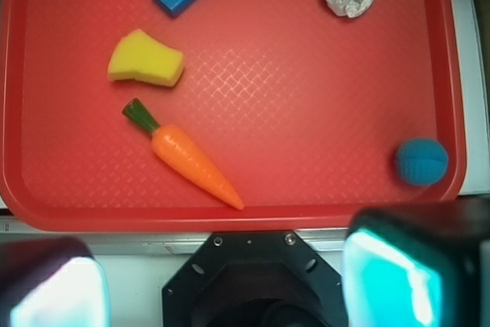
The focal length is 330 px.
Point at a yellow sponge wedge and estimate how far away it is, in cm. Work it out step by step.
Location: (144, 60)
Edge pixels: (112, 53), (184, 61)
Apparent span = √((184 - 112)² + (61 - 53)²) = 72 px
Physical span ≈ 5.9 cm
Distance from the camera = focal length · physical span / apparent span = 330 · 5.9 / 72 = 27.0 cm
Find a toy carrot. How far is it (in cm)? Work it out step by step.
Location: (186, 155)
Edge pixels: (126, 105), (243, 208)
Apparent span = √((243 - 126)² + (208 - 105)²) = 156 px
Physical span ≈ 12.8 cm
Distance from the camera = focal length · physical span / apparent span = 330 · 12.8 / 156 = 27.1 cm
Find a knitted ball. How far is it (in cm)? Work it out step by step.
Location: (422, 161)
Edge pixels: (395, 162), (448, 162)
Apparent span = 448 - 395 = 53 px
Physical span ≈ 4.0 cm
Distance from the camera = focal length · physical span / apparent span = 330 · 4.0 / 53 = 24.9 cm
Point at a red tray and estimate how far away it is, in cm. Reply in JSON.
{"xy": [324, 145], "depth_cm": 29.3}
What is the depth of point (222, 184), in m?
0.27
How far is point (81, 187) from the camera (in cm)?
28.5
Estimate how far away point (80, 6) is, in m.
0.30
